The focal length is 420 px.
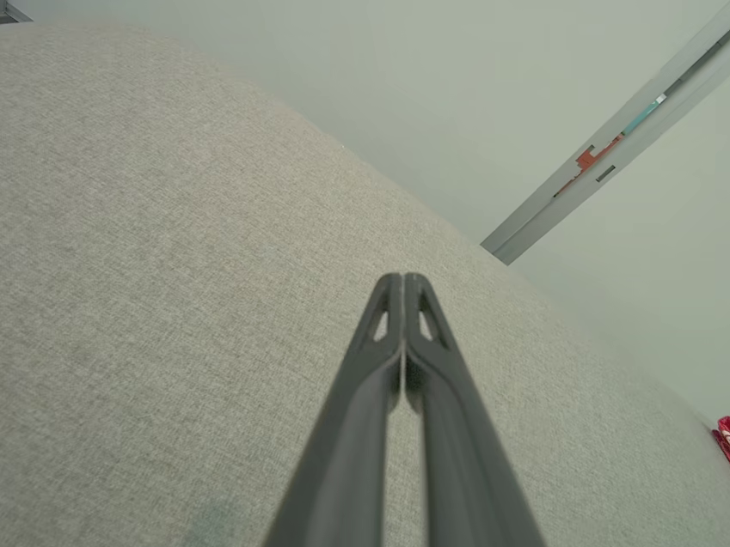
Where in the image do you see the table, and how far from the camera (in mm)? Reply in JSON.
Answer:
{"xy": [638, 484], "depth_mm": 318}

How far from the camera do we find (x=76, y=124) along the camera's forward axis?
0.245m

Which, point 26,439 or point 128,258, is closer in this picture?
point 26,439

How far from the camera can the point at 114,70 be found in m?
0.304

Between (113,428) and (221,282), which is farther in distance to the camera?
(221,282)

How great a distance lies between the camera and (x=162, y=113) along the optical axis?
296 millimetres

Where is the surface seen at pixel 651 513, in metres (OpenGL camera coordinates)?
(0.216, -0.182, -0.302)

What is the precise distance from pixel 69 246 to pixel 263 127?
20.7 cm

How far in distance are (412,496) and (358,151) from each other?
624mm

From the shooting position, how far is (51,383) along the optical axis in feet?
0.520

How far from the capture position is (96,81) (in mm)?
285

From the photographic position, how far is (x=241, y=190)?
0.925ft

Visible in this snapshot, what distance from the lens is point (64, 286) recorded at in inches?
7.17

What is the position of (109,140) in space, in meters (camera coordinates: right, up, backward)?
(-0.151, 0.079, -0.251)

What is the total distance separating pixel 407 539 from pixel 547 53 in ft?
2.139

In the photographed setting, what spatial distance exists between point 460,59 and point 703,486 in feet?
2.016

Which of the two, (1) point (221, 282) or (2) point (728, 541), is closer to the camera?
(1) point (221, 282)

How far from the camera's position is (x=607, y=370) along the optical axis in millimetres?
430
